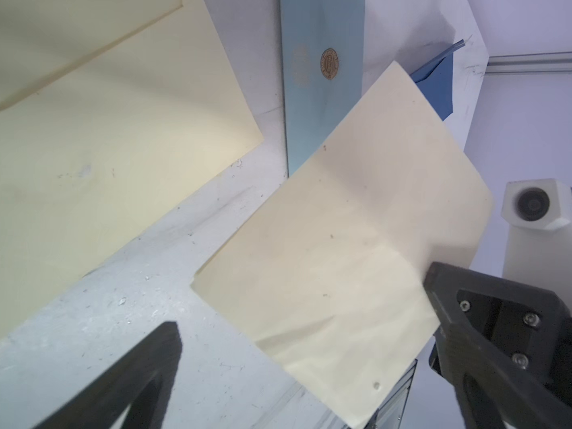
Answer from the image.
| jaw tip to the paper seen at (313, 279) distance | 2.4 centimetres |
